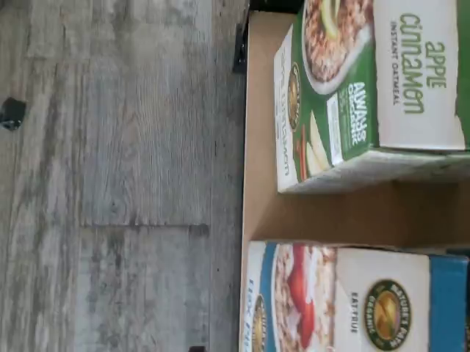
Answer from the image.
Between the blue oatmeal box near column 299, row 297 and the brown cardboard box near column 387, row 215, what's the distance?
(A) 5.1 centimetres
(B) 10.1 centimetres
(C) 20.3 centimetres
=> (C)
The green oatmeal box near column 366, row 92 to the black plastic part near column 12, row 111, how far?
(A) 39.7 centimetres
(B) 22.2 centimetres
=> (A)
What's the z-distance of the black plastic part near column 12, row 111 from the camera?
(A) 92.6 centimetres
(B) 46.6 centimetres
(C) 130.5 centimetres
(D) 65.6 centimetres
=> (B)
